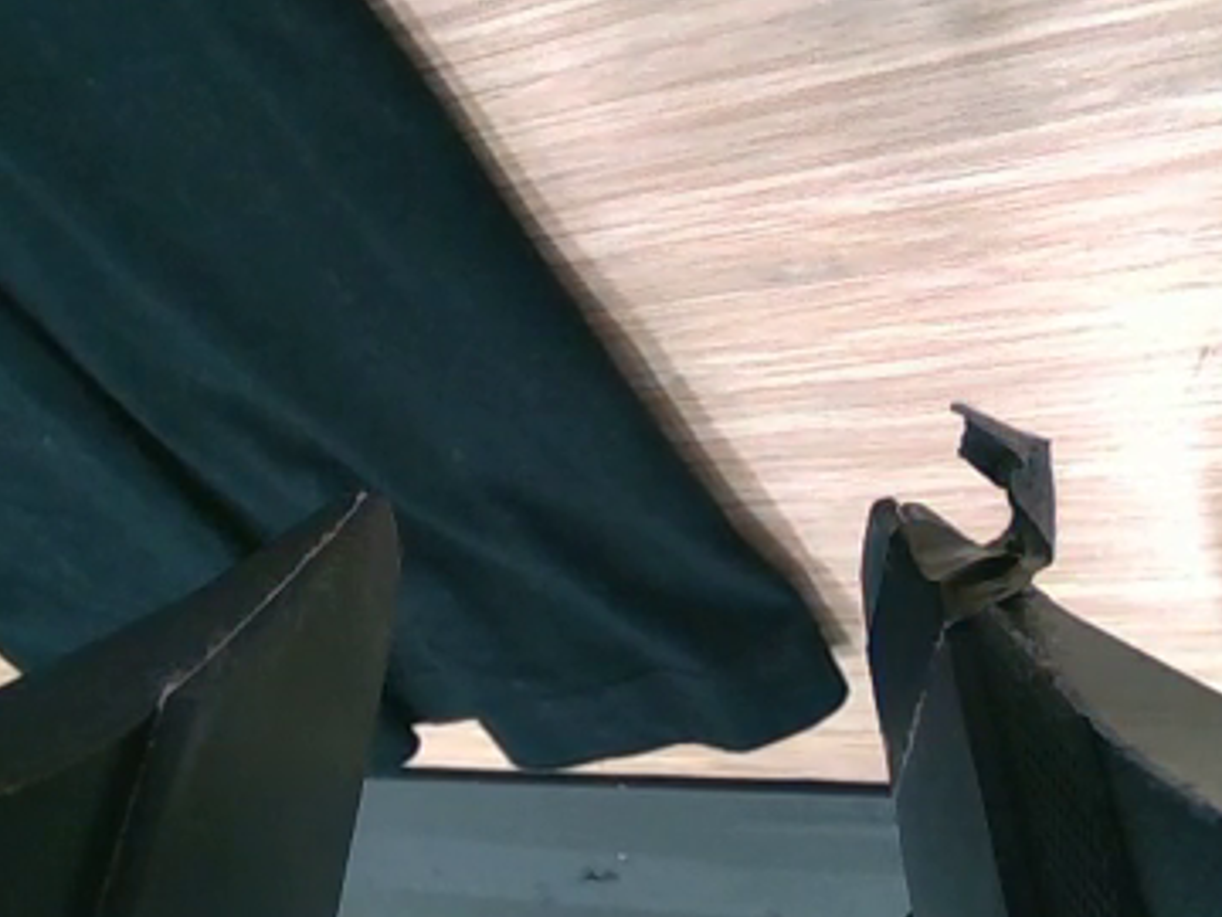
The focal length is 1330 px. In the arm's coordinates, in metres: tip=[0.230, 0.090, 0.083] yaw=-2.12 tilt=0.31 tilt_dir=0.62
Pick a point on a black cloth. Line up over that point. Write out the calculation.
Black cloth: at (5, 168)
Spot straight below the gripper: (766, 162)
Offset right in the picture ≈ -0.135 m
Offset up in the picture ≈ -0.022 m
Picture right, in the arm's axes = (cos(yaw), sin(yaw)) = (cos(-2.12), sin(-2.12)) = (-0.522, -0.853)
Picture up, in the arm's axes = (-sin(yaw), cos(yaw)) = (0.853, -0.522)
Move = offset right × picture right + offset up × picture up = -0.135 × (-0.522, -0.853) + (-0.022) × (0.853, -0.522) = (0.052, 0.127) m
Goal = tip + move = (0.230, 0.090) + (0.052, 0.127) = (0.282, 0.217) m
Distance to move = √(0.052² + 0.127²) = 0.137 m
Lined up already (within 0.02 m)? 0.137 ≥ 0.02, so no
